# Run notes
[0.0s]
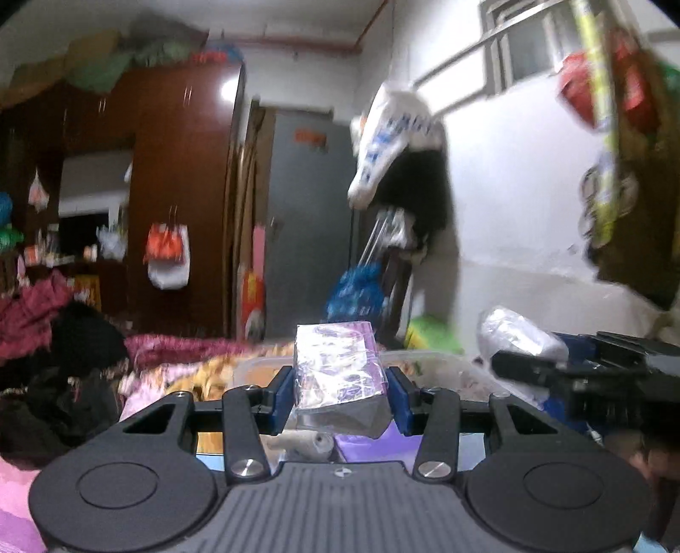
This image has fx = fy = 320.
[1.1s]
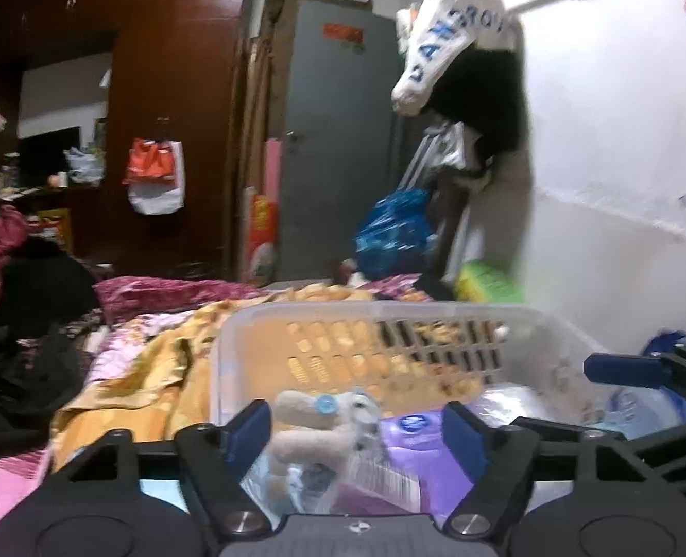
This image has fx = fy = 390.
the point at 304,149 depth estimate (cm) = 245
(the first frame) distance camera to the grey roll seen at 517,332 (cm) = 19
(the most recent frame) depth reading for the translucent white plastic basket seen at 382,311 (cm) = 28
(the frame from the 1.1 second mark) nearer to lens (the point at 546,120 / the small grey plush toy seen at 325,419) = small grey plush toy seen at 325,419
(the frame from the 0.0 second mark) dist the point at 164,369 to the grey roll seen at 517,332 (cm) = 115
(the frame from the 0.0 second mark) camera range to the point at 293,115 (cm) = 236
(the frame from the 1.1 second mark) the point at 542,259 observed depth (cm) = 108
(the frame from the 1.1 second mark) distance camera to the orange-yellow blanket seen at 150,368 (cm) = 78
